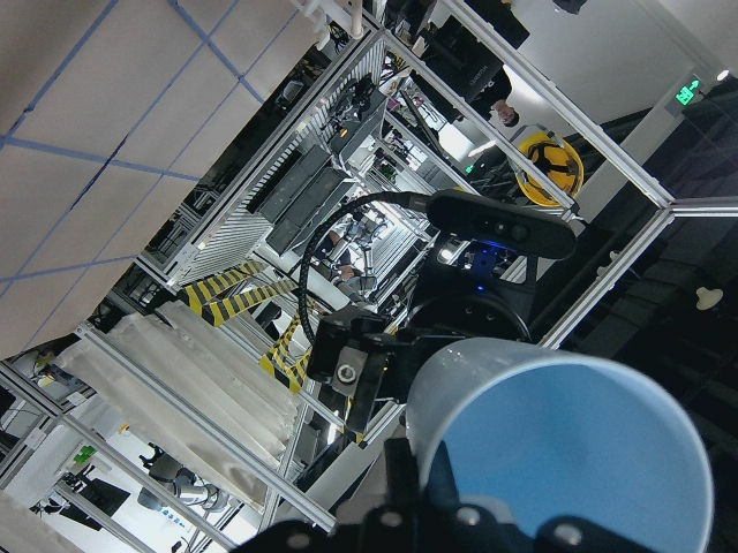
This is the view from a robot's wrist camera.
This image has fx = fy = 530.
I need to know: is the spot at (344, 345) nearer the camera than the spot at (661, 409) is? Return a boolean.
false
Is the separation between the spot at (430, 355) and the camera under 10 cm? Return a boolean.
false
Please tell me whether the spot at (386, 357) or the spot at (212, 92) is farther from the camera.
the spot at (212, 92)
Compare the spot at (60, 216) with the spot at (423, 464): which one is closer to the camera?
the spot at (423, 464)
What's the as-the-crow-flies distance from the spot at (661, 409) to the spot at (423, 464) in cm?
~7.0 cm
